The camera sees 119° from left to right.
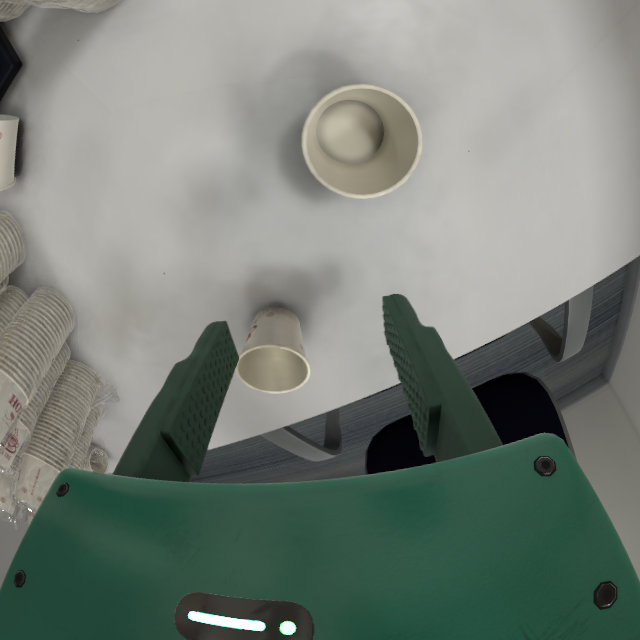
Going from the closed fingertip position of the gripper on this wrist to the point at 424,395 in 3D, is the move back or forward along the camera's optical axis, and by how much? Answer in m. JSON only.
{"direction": "back", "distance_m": 0.070}

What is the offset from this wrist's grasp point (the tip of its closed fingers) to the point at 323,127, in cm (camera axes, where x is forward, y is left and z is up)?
(-0.4, -0.8, 10.4)

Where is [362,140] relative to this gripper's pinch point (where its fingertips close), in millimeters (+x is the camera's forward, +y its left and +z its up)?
(1, -30, 99)

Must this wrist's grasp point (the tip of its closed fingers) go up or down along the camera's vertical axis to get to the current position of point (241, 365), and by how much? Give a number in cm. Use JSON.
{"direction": "down", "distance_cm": 3.1}

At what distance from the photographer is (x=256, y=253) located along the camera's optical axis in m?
0.197

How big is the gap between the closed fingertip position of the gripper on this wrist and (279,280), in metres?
0.076

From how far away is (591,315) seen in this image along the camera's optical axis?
1.306 m

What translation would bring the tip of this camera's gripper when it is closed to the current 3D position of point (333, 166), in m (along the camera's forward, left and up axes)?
(0.000, -0.013, 0.081)

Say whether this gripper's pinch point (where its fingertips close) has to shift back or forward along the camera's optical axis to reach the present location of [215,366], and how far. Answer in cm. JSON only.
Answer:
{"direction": "back", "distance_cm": 2.8}

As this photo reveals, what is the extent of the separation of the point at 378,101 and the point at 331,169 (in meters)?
0.042

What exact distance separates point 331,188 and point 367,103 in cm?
6.0

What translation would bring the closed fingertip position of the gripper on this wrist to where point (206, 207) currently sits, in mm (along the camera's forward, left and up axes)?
(27, 64, 71)

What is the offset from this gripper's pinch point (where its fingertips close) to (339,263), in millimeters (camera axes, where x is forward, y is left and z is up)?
(59, -19, 40)

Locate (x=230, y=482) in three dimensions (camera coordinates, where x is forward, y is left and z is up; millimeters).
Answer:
(2518, 835, -1517)

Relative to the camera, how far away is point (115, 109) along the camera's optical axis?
0.402 ft

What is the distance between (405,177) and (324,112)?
0.060 m

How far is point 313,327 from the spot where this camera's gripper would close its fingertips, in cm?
9.7

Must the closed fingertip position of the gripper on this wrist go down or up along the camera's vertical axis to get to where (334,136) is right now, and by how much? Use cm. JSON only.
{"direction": "up", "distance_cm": 10.0}

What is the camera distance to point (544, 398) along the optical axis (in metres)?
0.489

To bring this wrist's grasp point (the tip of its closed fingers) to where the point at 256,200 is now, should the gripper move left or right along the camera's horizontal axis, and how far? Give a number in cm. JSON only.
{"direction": "left", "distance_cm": 3.2}
